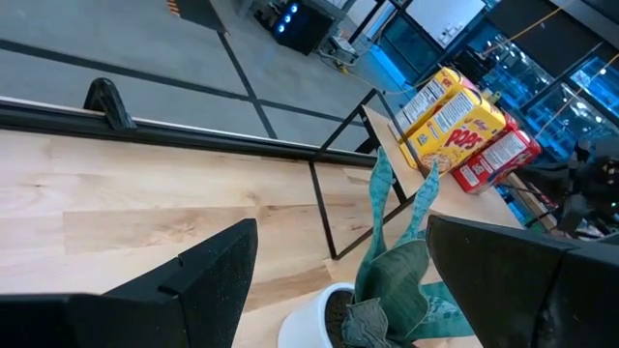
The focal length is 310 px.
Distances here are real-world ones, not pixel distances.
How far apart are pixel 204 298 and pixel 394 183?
0.35 meters

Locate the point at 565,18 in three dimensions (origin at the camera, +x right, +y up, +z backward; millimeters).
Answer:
(2283, 1419, -2801)

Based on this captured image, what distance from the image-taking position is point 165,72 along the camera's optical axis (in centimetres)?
158.6

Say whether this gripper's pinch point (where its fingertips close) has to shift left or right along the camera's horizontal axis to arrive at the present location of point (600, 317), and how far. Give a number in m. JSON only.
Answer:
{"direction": "right", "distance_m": 0.034}

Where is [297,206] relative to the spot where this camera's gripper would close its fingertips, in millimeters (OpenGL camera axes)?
(-34, -29, -383)

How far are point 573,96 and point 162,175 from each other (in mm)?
3650

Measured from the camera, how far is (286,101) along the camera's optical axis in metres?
2.13

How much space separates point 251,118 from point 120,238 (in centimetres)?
154.9

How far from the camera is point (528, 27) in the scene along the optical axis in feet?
9.62

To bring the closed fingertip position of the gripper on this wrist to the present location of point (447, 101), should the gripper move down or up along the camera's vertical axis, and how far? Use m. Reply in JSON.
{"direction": "up", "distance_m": 0.120}

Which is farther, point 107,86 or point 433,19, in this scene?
point 433,19

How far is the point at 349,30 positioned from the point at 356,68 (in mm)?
484

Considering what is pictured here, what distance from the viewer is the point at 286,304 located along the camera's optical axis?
1.222 ft

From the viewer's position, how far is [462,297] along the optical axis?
0.09 m

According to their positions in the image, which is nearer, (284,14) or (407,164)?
(407,164)

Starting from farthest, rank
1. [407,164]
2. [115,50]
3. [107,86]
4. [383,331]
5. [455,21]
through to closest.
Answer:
[455,21]
[115,50]
[407,164]
[107,86]
[383,331]

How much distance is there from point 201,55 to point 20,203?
6.036 feet

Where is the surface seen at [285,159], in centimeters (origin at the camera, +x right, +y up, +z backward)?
(-4.7, 3.0, -55.4)

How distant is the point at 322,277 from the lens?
1.414 ft

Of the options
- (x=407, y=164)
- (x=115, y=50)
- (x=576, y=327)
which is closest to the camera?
(x=576, y=327)

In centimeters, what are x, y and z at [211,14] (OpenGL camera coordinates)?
(-75.3, 119.6, -231.1)

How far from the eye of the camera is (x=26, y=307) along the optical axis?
35mm

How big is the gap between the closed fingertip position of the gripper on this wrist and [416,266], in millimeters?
90

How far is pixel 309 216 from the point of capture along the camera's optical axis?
19.47 inches

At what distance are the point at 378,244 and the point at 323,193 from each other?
29.5 centimetres

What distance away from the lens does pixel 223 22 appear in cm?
232.5

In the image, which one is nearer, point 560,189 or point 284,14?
point 560,189
